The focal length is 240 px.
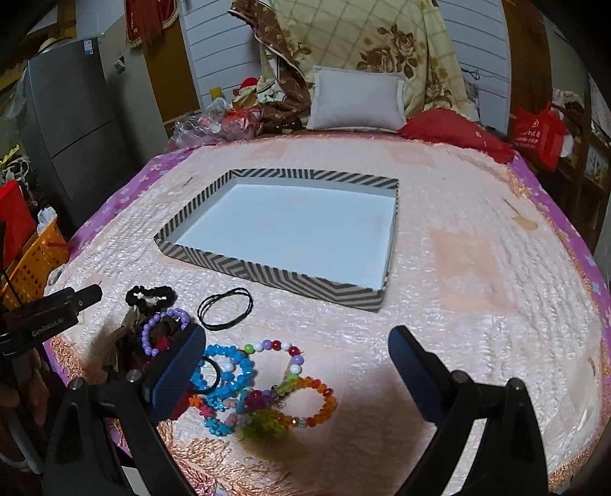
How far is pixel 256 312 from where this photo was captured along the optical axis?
24.4 cm

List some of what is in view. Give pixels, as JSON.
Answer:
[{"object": "bracelets", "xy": [264, 385]}]

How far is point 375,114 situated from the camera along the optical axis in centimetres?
75.4

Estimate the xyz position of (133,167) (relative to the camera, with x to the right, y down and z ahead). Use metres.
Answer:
(-1.104, -0.640, 1.223)

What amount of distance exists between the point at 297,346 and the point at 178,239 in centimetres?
27.4

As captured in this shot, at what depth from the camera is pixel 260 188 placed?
0.43m

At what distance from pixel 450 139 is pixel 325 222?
550 mm

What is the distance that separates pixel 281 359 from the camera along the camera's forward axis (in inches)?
8.01

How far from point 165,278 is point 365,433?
312 mm

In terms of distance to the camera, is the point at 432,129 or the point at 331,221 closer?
the point at 331,221

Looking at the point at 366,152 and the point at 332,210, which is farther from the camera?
the point at 366,152

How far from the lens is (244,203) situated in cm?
40.6

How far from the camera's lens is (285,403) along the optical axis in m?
0.17

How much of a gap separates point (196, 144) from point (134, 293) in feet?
2.66

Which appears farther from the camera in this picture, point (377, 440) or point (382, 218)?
point (382, 218)

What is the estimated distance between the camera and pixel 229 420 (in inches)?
6.10

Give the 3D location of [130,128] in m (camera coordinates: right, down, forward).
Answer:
(-1.279, -1.036, 1.256)

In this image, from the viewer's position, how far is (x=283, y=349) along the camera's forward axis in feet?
0.68
